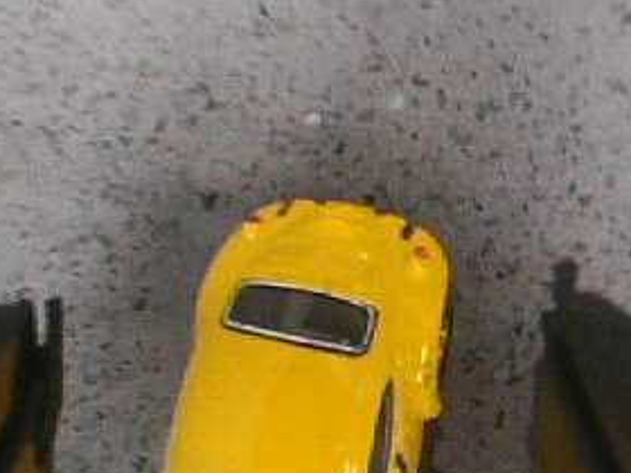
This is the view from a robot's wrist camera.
Distance between point [118, 453] and point [30, 109] please
[A] 78 mm
[B] 124 mm
=> [A]
Estimate the true distance between point [395, 84] and point [458, 7]. Give it in millimeters.
=> 20 mm
Camera-to-point [273, 129] range?
[A] 435 mm
[B] 820 mm
[C] 231 mm
=> [C]
How far away from the viewer does point [30, 109] sit?
[A] 246 mm
[B] 107 mm
[C] 374 mm
[D] 162 mm
=> [A]
Camera distance of point [116, 176]?
[A] 374 mm
[B] 582 mm
[C] 240 mm
[D] 905 mm
=> [C]
distance from camera to point [458, 7]?
[A] 129 mm
[B] 648 mm
[C] 378 mm
[D] 221 mm
=> [D]
